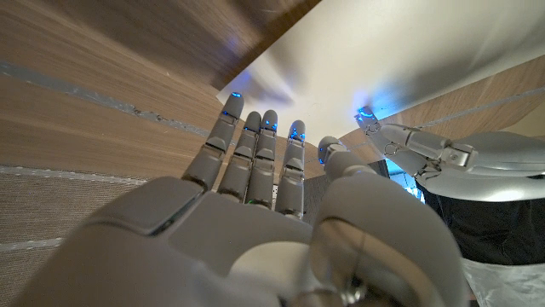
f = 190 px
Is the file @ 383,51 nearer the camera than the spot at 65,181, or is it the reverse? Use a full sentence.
Depth-wise, of the file @ 383,51 and the spot at 65,181, the nearer is the file @ 383,51.
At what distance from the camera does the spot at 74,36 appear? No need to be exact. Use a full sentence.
The distance between the lens and the spot at 74,36 is 132 mm.
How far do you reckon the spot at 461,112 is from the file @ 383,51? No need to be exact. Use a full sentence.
The 3D distance between the spot at 461,112 and the file @ 383,51 comes to 297 mm.
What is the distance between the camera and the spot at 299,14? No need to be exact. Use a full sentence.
From the lens, the spot at 299,14 is about 137 mm away.
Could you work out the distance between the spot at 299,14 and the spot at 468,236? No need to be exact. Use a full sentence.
In the real scene, the spot at 299,14 and the spot at 468,236 are separated by 946 mm, point to point.
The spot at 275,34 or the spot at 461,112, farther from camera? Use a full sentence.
Of the spot at 275,34 and the spot at 461,112, the more remote from the camera is the spot at 461,112.
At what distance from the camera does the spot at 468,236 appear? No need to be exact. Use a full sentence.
The camera sees the spot at 468,236 at a depth of 690 mm.
